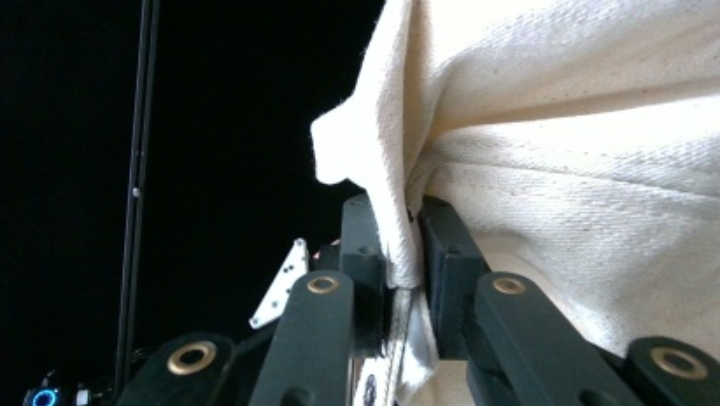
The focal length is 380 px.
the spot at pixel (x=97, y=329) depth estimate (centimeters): 108
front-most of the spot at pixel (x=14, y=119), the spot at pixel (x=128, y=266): spot at pixel (x=14, y=119)
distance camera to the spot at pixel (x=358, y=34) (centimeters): 122
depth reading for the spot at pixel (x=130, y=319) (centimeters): 110
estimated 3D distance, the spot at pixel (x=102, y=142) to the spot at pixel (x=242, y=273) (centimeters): 55
